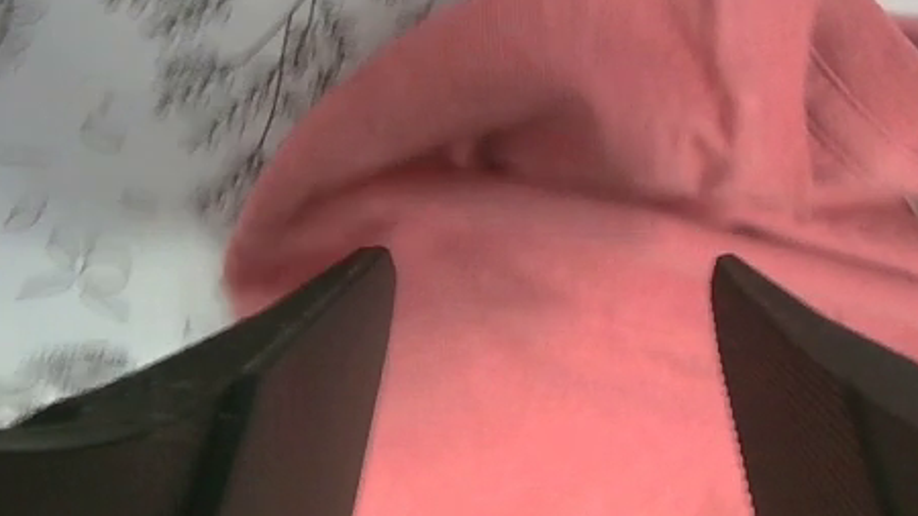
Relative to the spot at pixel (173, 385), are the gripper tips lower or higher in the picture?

higher

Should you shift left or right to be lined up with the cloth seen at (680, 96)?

right

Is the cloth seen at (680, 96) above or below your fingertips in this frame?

above

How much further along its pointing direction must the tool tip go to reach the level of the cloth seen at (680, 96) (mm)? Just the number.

21

